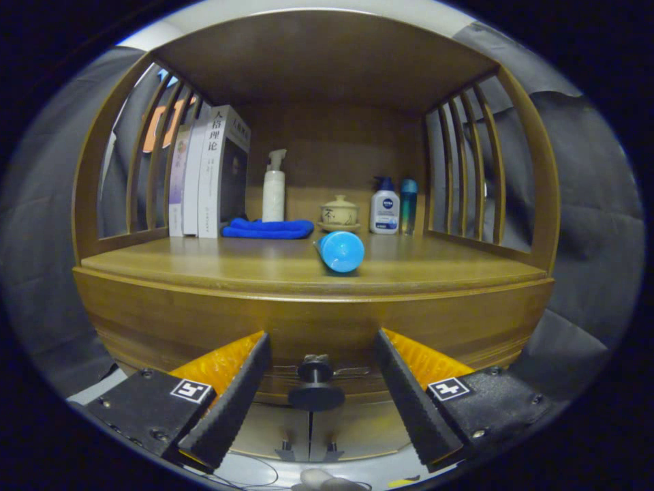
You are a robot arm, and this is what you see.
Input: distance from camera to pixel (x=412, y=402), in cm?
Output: 6.3 cm
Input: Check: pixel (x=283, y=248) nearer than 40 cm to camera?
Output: Yes
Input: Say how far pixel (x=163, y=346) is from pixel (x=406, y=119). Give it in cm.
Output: 65.5 cm
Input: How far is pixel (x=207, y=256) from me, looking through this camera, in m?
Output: 0.190 m
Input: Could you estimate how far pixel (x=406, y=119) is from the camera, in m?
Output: 0.437 m
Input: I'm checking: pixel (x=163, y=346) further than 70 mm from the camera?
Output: Yes
